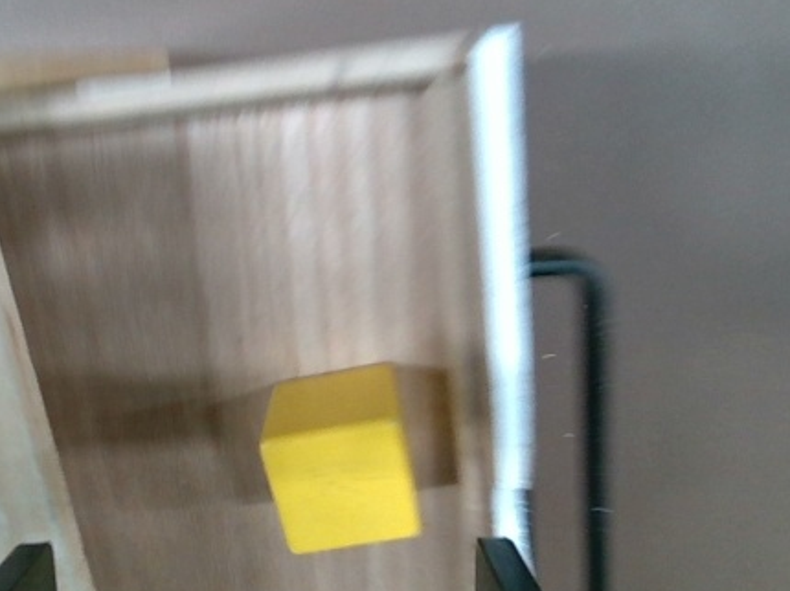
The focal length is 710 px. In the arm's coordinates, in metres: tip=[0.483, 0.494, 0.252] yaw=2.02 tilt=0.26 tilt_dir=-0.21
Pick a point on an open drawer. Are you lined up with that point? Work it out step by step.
Open drawer: at (272, 215)
Where the gripper would land: (333, 344)
Error right in the image ≈ -0.023 m
Error up in the image ≈ 0.052 m
Image right, in the arm's axes = (cos(yaw), sin(yaw)) = (cos(2.02), sin(2.02)) = (-0.434, 0.901)
Image up, in the arm's axes = (-sin(yaw), cos(yaw)) = (-0.901, -0.434)
Move = error right × image right + error up × image up = -0.023 × (-0.434, 0.901) + 0.052 × (-0.901, -0.434) = (-0.037, -0.043) m
New position = tip + move = (0.483, 0.494) + (-0.037, -0.043) = (0.446, 0.451) m
Distance to move = √((-0.037)² + (-0.043)²) = 0.057 m
Lined up (within 0.02 m)? 0.057 ≥ 0.02, so no
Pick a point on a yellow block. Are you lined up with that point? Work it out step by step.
Yellow block: at (340, 457)
Where the gripper would land: (333, 344)
Error right in the image ≈ 0.008 m
Error up in the image ≈ -0.025 m
Image right, in the arm's axes = (cos(yaw), sin(yaw)) = (cos(2.02), sin(2.02)) = (-0.434, 0.901)
Image up, in the arm's axes = (-sin(yaw), cos(yaw)) = (-0.901, -0.434)
Move = error right × image right + error up × image up = 0.008 × (-0.434, 0.901) + (-0.025) × (-0.901, -0.434) = (0.019, 0.018) m
New position = tip + move = (0.483, 0.494) + (0.019, 0.018) = (0.502, 0.512) m
Distance to move = √(0.019² + 0.018²) = 0.026 m
Lined up (within 0.02 m)? 0.026 ≥ 0.02, so no
